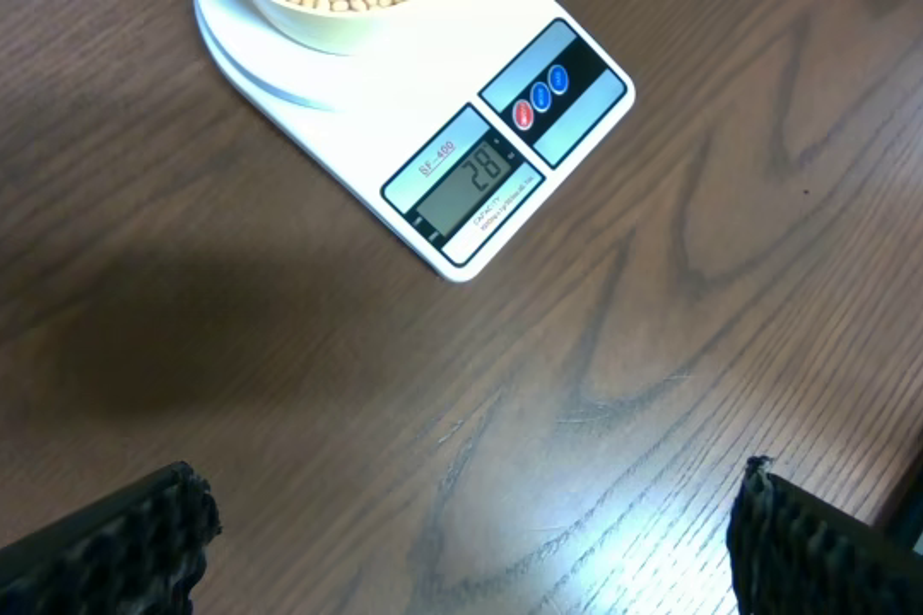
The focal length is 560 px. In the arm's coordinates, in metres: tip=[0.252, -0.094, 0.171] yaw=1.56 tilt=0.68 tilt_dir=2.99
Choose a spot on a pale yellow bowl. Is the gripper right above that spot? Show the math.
Pale yellow bowl: at (344, 33)
Where the gripper would land: (432, 455)
Error right in the picture ≈ -0.044 m
Error up in the picture ≈ 0.177 m
Picture right, in the arm's axes = (cos(yaw), sin(yaw)) = (cos(1.56), sin(1.56)) = (0.011, 1.000)
Picture up, in the arm's axes = (-sin(yaw), cos(yaw)) = (-1.000, 0.011)
Move = error right × picture right + error up × picture up = -0.044 × (0.011, 1.000) + 0.177 × (-1.000, 0.011) = (-0.177, -0.042) m
Goal = tip + move = (0.252, -0.094) + (-0.177, -0.042) = (0.075, -0.136) m
Distance to move = √((-0.177)² + (-0.042)²) = 0.182 m
Lined up (within 0.02 m)? 0.182 ≥ 0.02, so no
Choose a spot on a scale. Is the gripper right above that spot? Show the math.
Scale: at (455, 120)
Where the gripper would land: (432, 455)
Error right in the picture ≈ 0.007 m
Error up in the picture ≈ 0.164 m
Picture right, in the arm's axes = (cos(yaw), sin(yaw)) = (cos(1.56), sin(1.56)) = (0.011, 1.000)
Picture up, in the arm's axes = (-sin(yaw), cos(yaw)) = (-1.000, 0.011)
Move = error right × picture right + error up × picture up = 0.007 × (0.011, 1.000) + 0.164 × (-1.000, 0.011) = (-0.164, 0.009) m
Goal = tip + move = (0.252, -0.094) + (-0.164, 0.009) = (0.088, -0.085) m
Distance to move = √((-0.164)² + 0.009²) = 0.164 m
Lined up (within 0.02 m)? 0.164 ≥ 0.02, so no
